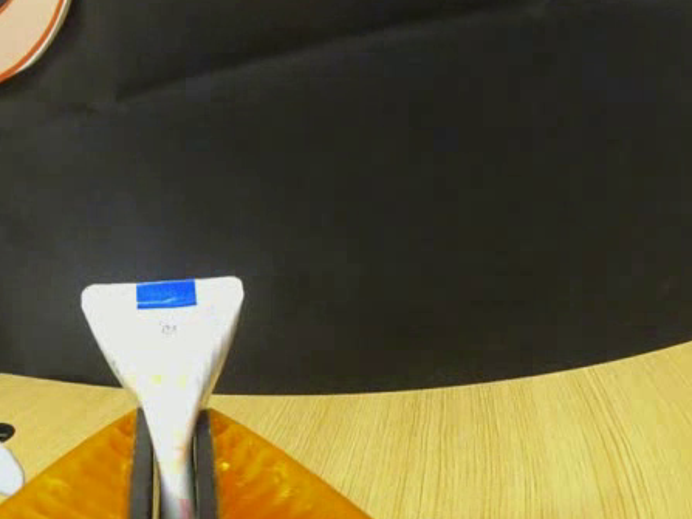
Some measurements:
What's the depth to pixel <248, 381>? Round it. 42 cm
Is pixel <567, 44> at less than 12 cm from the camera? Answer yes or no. no
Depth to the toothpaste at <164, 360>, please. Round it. 14 cm
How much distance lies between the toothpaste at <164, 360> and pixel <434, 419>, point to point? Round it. 26 cm
